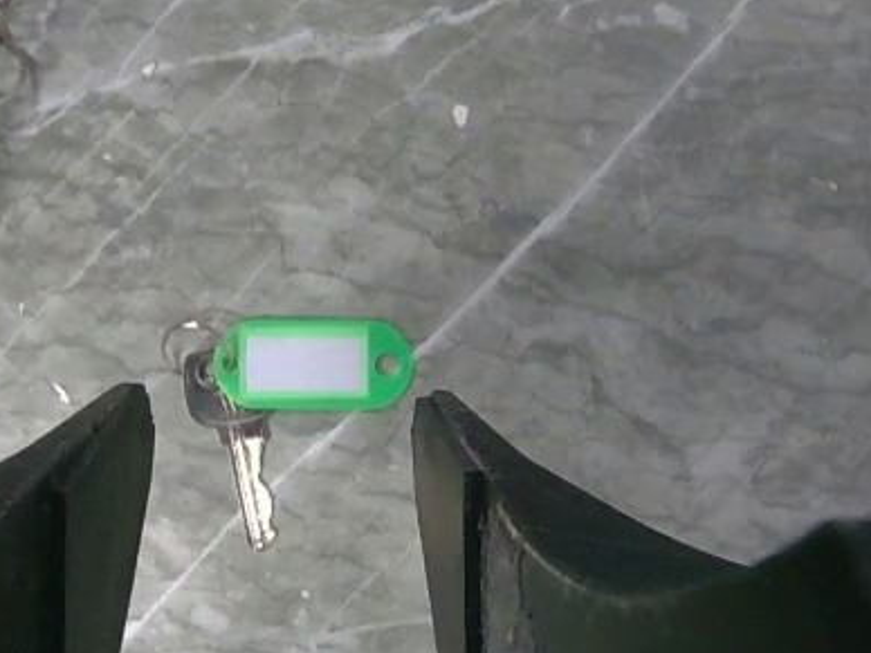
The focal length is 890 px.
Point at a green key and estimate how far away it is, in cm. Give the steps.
Position in the image: (277, 364)
Edges: (214, 365), (414, 365)
Apparent span = 414 - 214 = 200 px
Physical span ≈ 4.9 cm
Depth = focal length × physical span / apparent span = 890 × 4.9 / 200 = 21.8 cm
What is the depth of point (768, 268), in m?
0.21
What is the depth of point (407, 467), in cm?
21.8
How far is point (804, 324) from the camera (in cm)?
20.8
